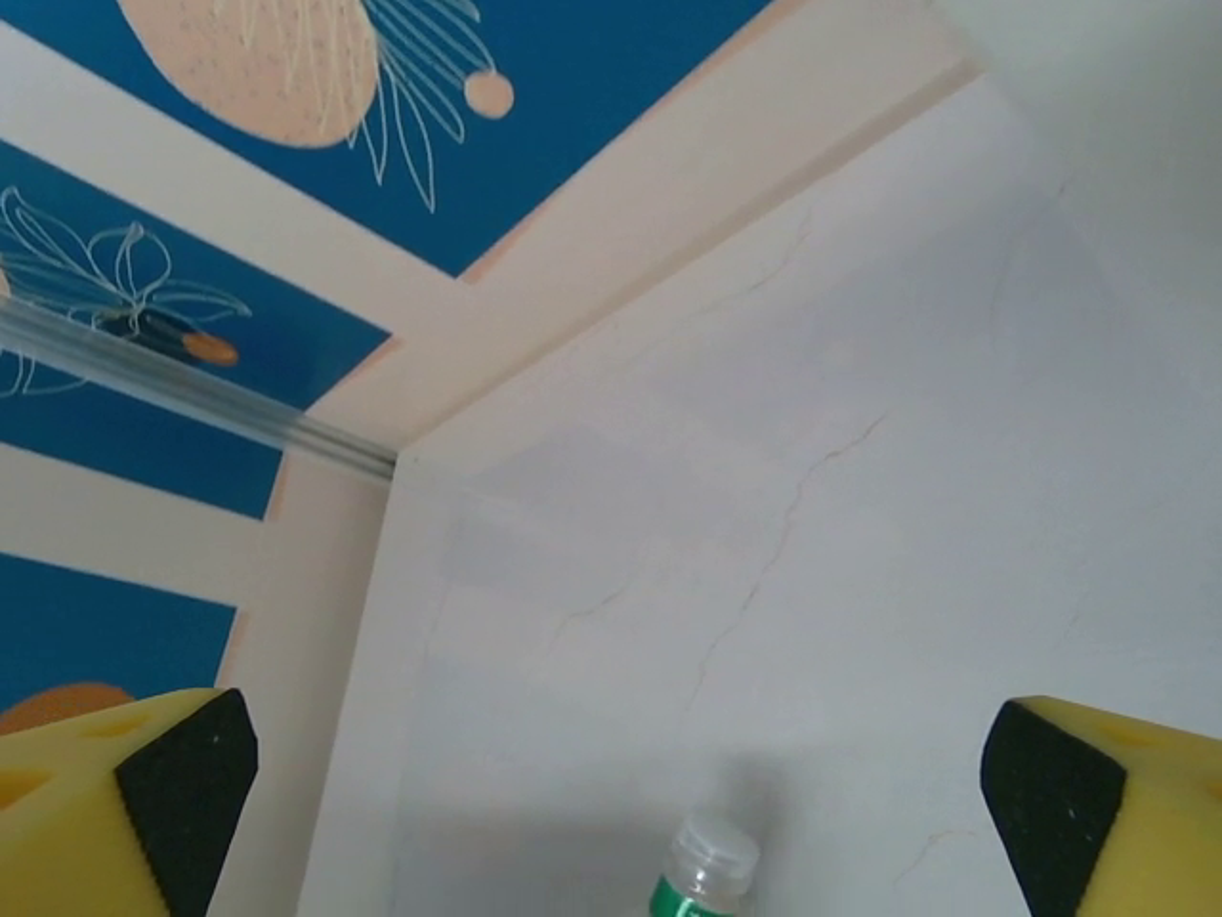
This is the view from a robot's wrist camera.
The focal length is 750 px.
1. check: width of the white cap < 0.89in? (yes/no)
no
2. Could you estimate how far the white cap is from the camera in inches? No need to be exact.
around 15in
